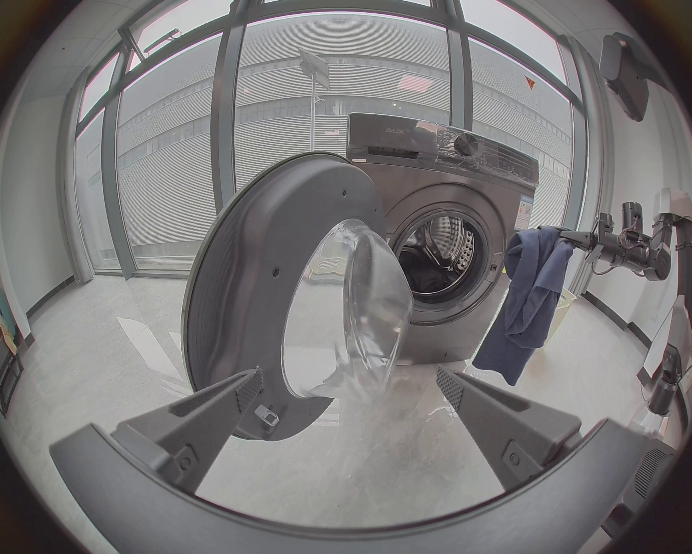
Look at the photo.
From the camera, how far is point (358, 433)? Answer in inches. -> 18.9 inches
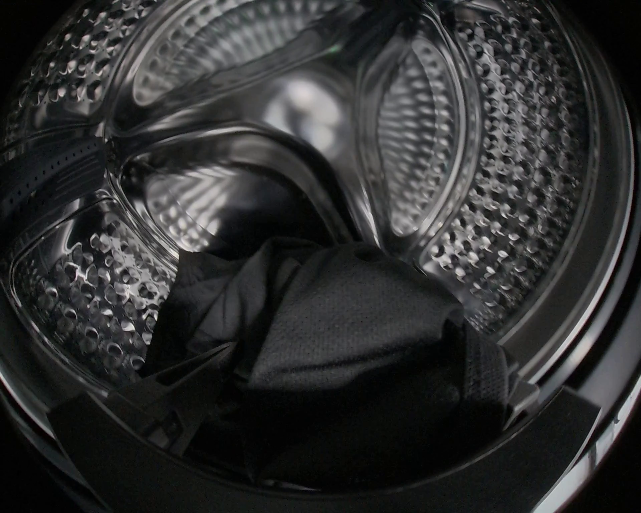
From the camera, how far is point (315, 134)? Answer in inches. -> 5.7 inches
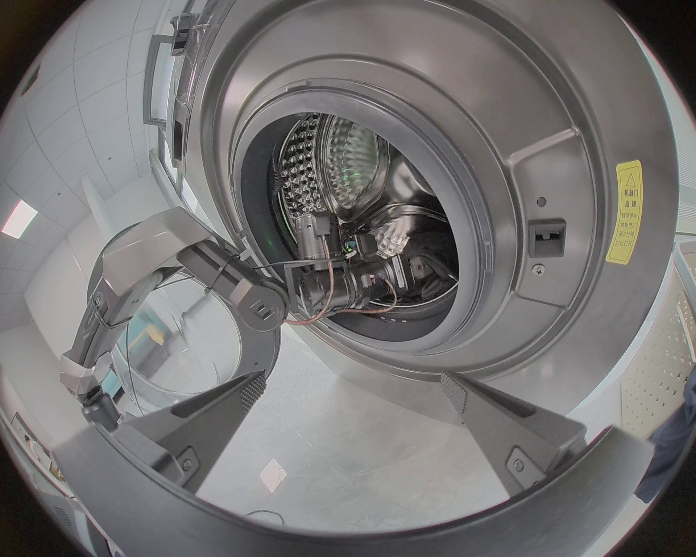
From the camera, how far is point (471, 260)? Answer in inches. -> 4.2 inches
